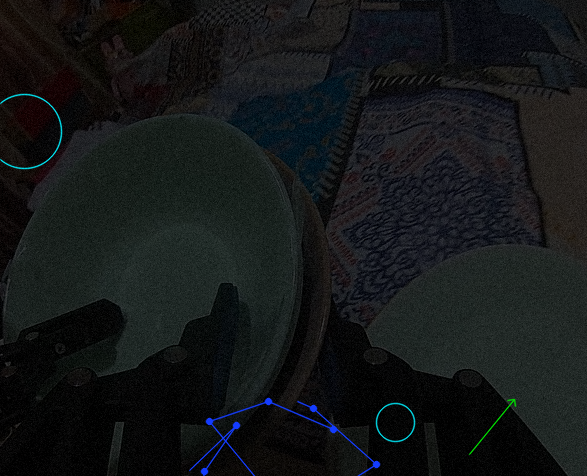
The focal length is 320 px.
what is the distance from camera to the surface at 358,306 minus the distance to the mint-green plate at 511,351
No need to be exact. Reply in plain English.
The depth of the surface at 358,306 exceeds that of the mint-green plate at 511,351 by 5 cm.
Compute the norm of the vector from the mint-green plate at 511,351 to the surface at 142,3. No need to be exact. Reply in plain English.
A string stretched from the mint-green plate at 511,351 to the surface at 142,3 would measure 173 cm.
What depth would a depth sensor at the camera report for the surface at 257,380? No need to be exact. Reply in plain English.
The image puts the surface at 257,380 at a depth of 8 cm.
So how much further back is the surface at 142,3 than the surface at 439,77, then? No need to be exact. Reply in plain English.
The depth of the surface at 142,3 exceeds that of the surface at 439,77 by 81 cm.
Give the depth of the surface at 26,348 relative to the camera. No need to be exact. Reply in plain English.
By my estimate, the surface at 26,348 is 8 cm from the camera.
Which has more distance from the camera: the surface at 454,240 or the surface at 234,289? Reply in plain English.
Of the surface at 234,289 and the surface at 454,240, the one farther from the camera is the surface at 454,240.
